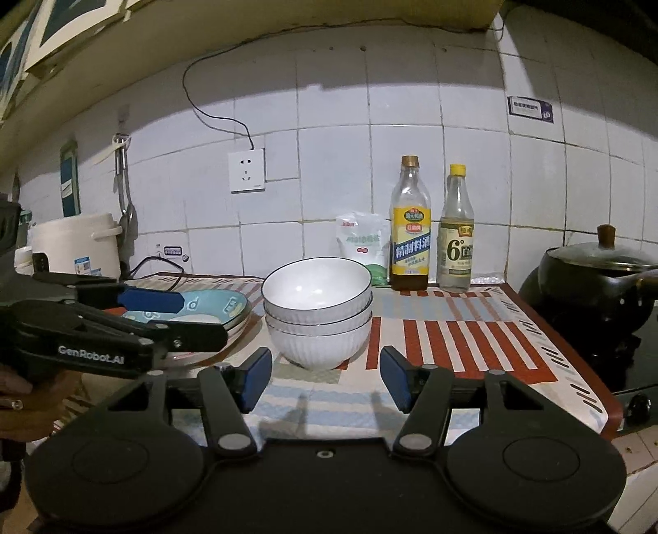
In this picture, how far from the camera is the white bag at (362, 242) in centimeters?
Approximately 60.7 cm.

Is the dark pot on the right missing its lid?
No

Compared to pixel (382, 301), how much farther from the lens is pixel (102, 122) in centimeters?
by 13.1 cm

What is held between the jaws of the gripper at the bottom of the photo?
Nothing

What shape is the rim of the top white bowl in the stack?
Round

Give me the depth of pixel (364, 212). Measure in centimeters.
It's roughly 61.6 cm from the lens.

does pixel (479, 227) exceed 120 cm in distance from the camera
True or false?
false

